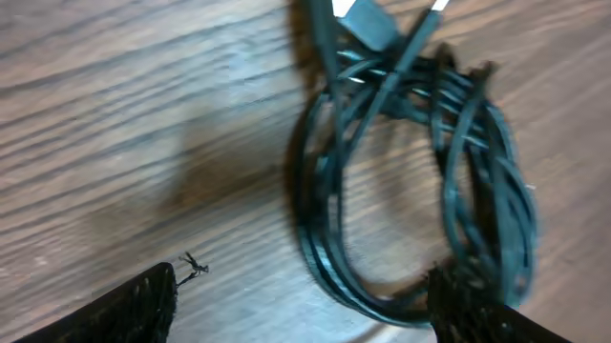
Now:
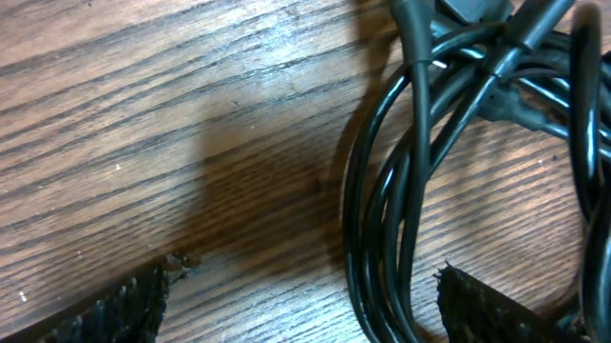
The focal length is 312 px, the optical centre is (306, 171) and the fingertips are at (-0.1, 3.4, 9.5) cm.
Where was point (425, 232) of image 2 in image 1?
[354, 203]
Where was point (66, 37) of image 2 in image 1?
[79, 60]
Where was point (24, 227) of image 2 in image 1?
[44, 205]
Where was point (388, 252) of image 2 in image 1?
[325, 220]
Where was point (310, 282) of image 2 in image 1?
[270, 243]
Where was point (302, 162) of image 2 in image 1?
[260, 151]
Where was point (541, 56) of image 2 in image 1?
[415, 75]
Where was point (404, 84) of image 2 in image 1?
[329, 97]
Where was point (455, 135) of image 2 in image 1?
[362, 134]
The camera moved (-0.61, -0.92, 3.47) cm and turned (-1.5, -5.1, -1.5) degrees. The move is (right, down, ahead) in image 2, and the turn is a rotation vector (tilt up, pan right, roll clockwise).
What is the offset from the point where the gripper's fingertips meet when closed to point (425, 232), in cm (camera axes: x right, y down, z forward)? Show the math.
Same point in image 1: (354, 203)
Lens distortion: small
With the camera's turn undone = (354, 203) rotated by (1.5, 5.1, 1.5) degrees = (382, 197)
Parallax in x = 382 − 425 = -43 px
Pixels from centre = 382 − 306 = 76 px
Depth = (focal length × move right − pixels from centre × move ahead) ÷ parallax = (312 × (-0.61) − 76 × 3.47) ÷ (-43) = (-190.32 − 263.72) ÷ (-43) = -454.04 ÷ (-43) = 10.6 cm
Right of the camera = (x − centre x) × depth ÷ focal length = (425 − 306) × 10.6 ÷ 312 = 4.0 cm
Down from the camera = (y − centre y) × depth ÷ focal length = (232 − 171) × 10.6 ÷ 312 = 2.1 cm
From the fingertips = (right, down, depth) − fingertips = (4.0, 2.1, 10.6) − (-0.1, 3.4, 9.5) = (4.1, -1.3, 1.1) cm
Would the fingertips close on that exact spot? no
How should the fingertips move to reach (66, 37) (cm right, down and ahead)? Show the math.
Same point in image 1: (79, 60)
Lens distortion: small
With the camera's turn undone = (79, 60) rotated by (1.5, 5.1, 1.5) degrees = (120, 52)
Parallax in x = 120 − 66 = 54 px
Pixels from centre = 120 − 306 = -186 px
Depth = (focal length × move right − pixels from centre × move ahead) ÷ parallax = (312 × (-0.61) − (-186) × 3.47) ÷ 54 = (-190.32 − (-645.42)) ÷ 54 = 455.1 ÷ 54 = 8.4 cm
Right of the camera = (x − centre x) × depth ÷ focal length = (66 − 306) × 8.4 ÷ 312 = -6.5 cm
Down from the camera = (y − centre y) × depth ÷ focal length = (37 − 171) × 8.4 ÷ 312 = -3.6 cm
From the fingertips = (right, down, depth) − fingertips = (-6.5, -3.6, 8.4) − (-0.1, 3.4, 9.5) = (-6.4, -7.0, -1.1) cm
Would the fingertips close on that exact spot? no
